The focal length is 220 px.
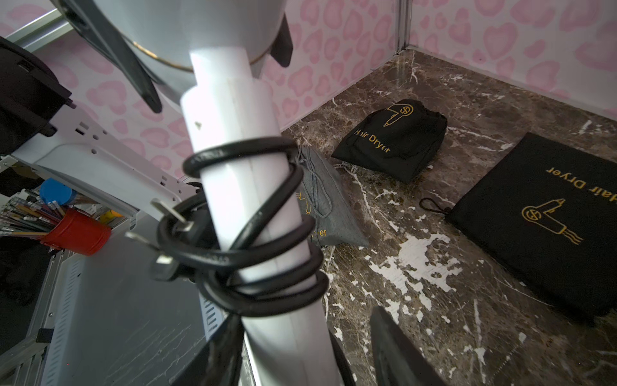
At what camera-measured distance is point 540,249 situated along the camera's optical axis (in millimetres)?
324

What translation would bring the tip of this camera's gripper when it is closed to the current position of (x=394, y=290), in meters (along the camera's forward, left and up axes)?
(0.262, -0.146, -0.099)

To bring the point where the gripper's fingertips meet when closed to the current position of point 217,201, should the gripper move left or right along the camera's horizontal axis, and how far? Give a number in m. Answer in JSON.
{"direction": "left", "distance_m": 0.030}

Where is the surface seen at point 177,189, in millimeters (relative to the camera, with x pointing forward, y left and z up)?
(349, 208, 6)

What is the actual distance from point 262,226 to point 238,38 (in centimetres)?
5.6

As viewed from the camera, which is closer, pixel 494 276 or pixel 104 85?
pixel 494 276

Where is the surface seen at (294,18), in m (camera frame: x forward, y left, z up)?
(0.573, 0.031, 0.435)

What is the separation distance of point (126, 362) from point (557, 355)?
0.70 m

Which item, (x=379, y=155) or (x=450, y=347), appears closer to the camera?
(x=450, y=347)

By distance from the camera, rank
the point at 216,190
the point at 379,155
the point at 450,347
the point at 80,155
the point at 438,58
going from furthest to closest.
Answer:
the point at 438,58, the point at 379,155, the point at 450,347, the point at 80,155, the point at 216,190

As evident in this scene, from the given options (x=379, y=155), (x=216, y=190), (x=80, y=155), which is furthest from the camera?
(x=379, y=155)

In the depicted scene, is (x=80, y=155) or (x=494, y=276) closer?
(x=80, y=155)

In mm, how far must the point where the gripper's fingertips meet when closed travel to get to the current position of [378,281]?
317

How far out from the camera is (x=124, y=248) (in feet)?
1.96

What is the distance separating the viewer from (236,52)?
7.0 cm

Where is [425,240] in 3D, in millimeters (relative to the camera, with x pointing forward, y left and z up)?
(384, -212, -78)

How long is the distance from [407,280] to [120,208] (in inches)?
30.57

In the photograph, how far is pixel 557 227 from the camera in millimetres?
333

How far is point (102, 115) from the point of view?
0.51 meters

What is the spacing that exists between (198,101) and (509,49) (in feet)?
2.42

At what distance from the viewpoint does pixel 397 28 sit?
2.328ft

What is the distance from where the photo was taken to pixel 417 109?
43.4 cm

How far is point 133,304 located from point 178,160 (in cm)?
36.8

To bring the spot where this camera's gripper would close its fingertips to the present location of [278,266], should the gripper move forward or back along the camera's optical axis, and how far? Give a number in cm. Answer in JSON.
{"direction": "back", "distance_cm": 2.1}

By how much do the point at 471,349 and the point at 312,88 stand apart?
708 mm

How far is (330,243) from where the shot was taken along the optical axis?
0.41m

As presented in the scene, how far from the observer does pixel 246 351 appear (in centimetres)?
38.1
